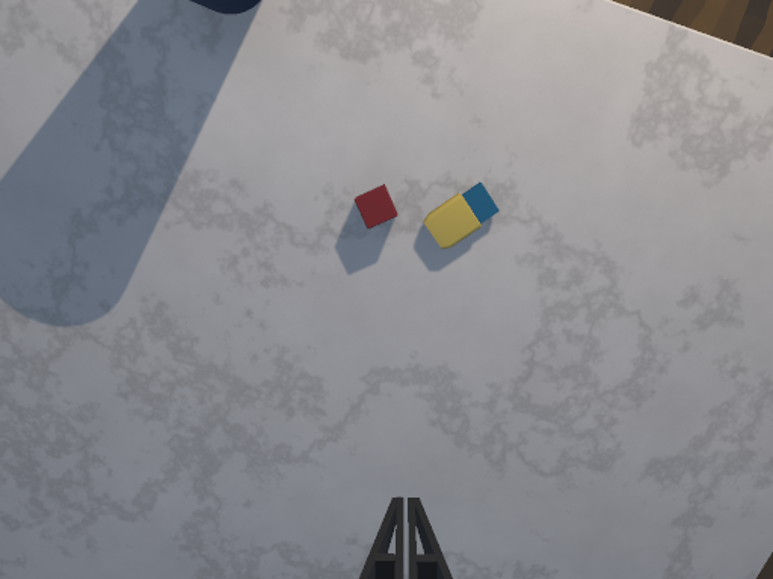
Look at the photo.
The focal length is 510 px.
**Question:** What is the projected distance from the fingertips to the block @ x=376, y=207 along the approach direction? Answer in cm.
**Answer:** roughly 22.5 cm

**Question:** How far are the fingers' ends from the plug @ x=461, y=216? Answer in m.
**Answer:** roughly 0.237 m

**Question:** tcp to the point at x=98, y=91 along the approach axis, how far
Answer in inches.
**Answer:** roughly 10.0 in

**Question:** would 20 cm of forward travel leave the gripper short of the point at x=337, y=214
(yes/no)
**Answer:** yes

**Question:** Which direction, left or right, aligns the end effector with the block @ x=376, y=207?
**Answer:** left

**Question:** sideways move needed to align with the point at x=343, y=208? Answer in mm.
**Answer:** 43 mm to the left

